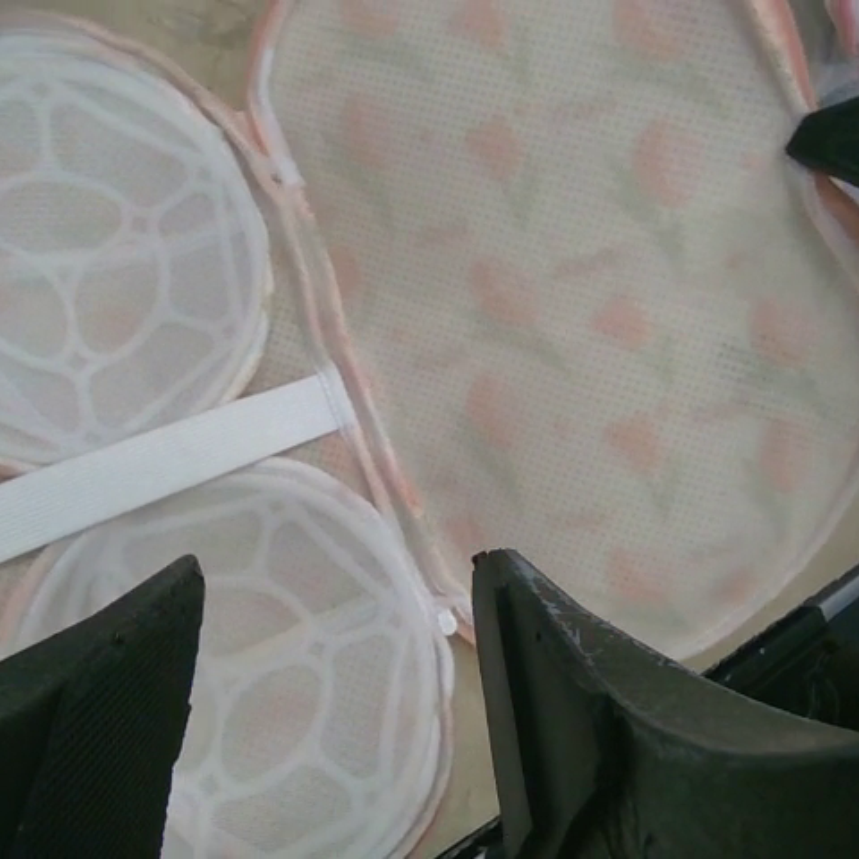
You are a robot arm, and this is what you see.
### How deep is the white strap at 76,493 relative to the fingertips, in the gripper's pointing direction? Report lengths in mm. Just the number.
80

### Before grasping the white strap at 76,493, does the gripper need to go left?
yes

